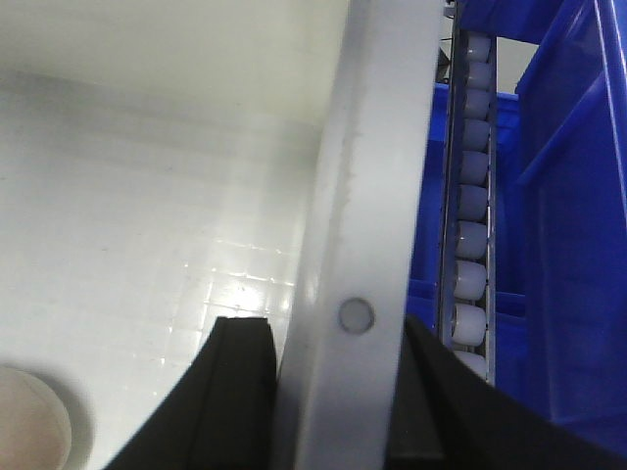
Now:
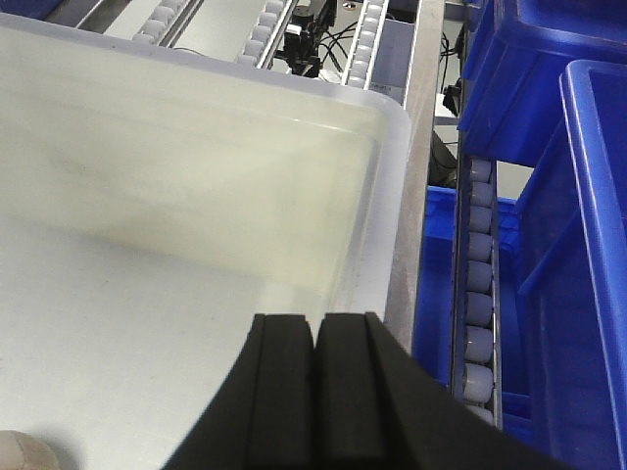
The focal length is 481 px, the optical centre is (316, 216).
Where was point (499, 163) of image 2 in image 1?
[499, 40]
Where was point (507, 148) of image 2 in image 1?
[510, 21]
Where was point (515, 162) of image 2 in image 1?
[518, 38]
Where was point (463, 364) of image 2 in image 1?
[454, 261]
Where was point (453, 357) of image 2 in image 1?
[442, 254]
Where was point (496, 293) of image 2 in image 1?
[491, 185]
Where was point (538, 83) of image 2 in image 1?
out of view
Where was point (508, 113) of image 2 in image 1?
out of view
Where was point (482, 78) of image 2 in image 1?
out of view
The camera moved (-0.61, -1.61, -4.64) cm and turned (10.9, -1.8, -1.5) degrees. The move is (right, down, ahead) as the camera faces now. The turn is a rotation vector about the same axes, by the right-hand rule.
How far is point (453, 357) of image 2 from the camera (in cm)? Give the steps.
In image 1: (442, 254)
Lens distortion: small
With the camera's turn undone = (442, 254) rotated by (-10.9, 1.8, 1.5) degrees = (461, 353)
Shift in x = 461 - 453 = 8 px, too small to triangulate
Depth by eye ≈ 42.9 cm
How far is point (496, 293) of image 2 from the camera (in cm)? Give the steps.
In image 1: (491, 185)
Lens distortion: small
With the camera's turn undone = (491, 185) rotated by (-10.9, 1.8, 1.5) degrees = (509, 282)
Shift in x = 509 - 496 = 13 px
Pixels from centre = 509 - 316 = 193 px
Depth = (focal length * move right - pixels from centre * move ahead) / shift = (481 * (-0.61) - 193 * (-4.64)) / 13 = (-293.41 - (-895.52)) / 13 = 602.11 / 13 = 46.3 cm
